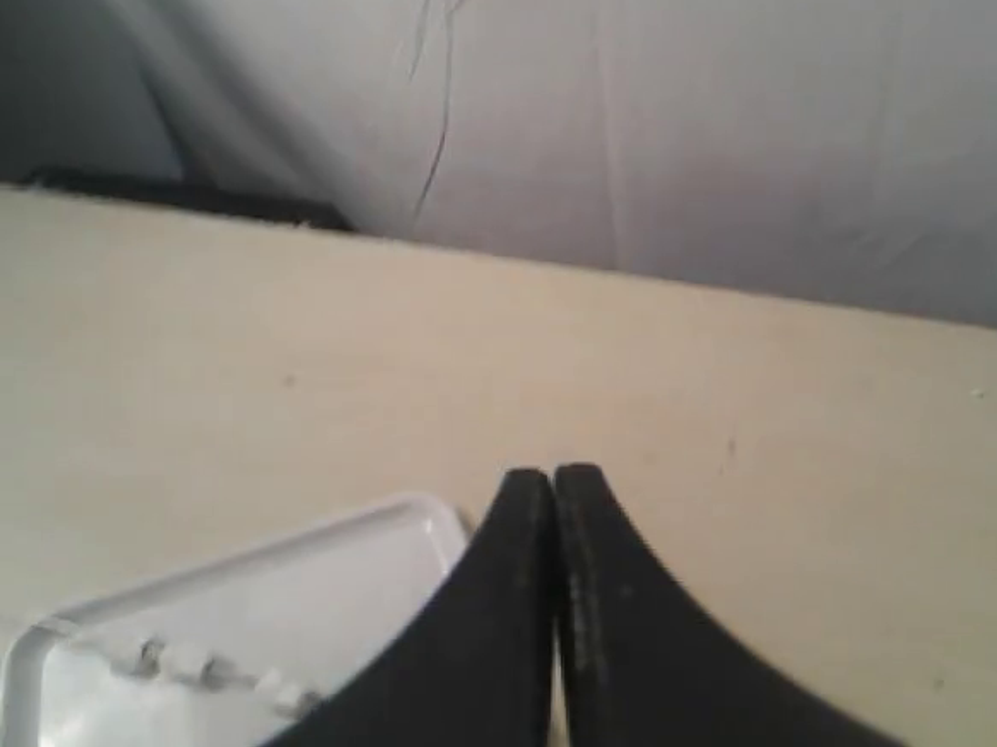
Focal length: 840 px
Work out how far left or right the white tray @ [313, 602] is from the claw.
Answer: Should be 13.5 cm left.
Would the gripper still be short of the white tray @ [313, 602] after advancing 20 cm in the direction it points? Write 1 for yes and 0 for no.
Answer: 1
